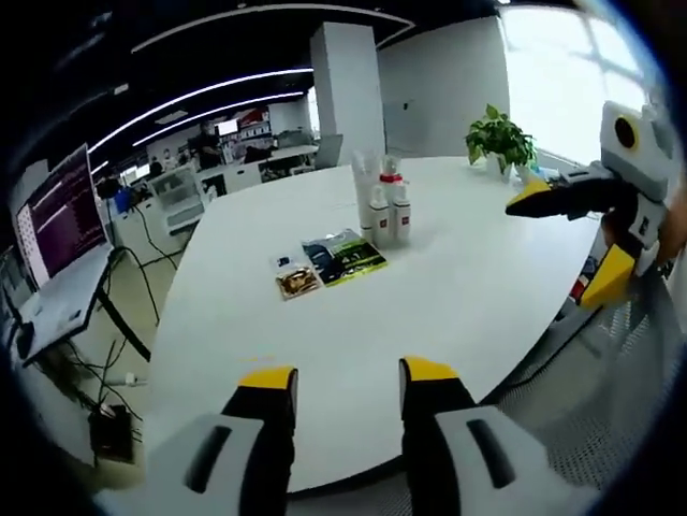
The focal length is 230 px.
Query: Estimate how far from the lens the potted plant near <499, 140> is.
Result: 75.6 cm or so.
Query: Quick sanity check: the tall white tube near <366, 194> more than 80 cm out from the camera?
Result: no
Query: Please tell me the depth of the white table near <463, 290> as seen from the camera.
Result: Its depth is about 31.4 cm.
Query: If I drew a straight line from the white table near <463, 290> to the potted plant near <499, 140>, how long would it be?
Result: Roughly 90.0 cm.
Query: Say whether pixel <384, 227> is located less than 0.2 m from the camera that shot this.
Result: no
